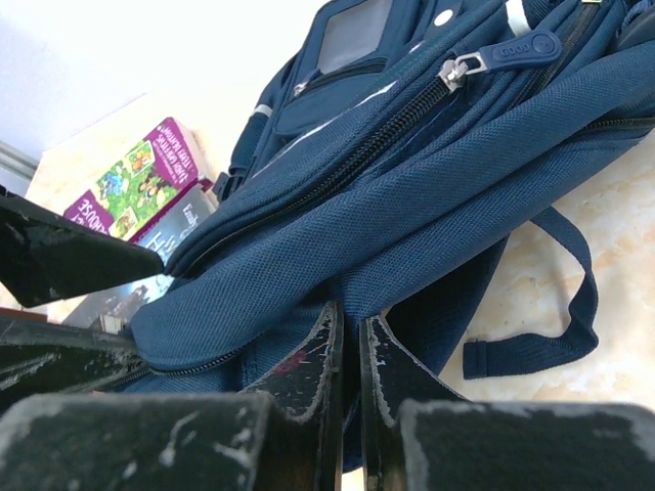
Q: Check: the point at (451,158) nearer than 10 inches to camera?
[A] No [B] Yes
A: B
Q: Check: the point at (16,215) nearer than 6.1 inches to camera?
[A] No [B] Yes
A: A
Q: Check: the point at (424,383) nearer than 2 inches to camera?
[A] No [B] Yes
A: A
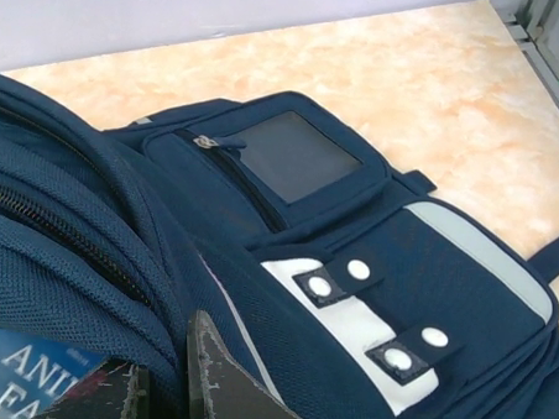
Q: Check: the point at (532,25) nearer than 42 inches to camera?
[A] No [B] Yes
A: B
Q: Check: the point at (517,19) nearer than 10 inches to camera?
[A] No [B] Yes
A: A
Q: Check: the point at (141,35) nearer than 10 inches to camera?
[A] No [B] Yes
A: A
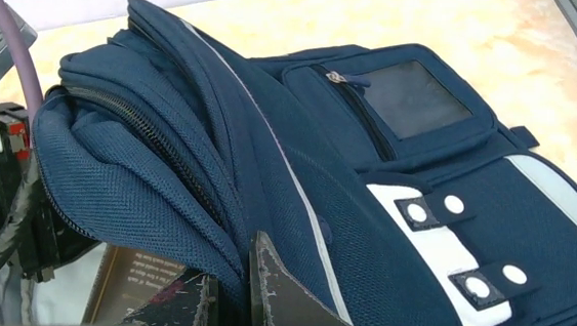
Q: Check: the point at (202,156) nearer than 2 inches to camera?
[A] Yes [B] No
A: B
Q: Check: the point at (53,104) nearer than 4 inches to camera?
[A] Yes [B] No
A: B
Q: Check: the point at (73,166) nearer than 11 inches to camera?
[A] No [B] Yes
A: B
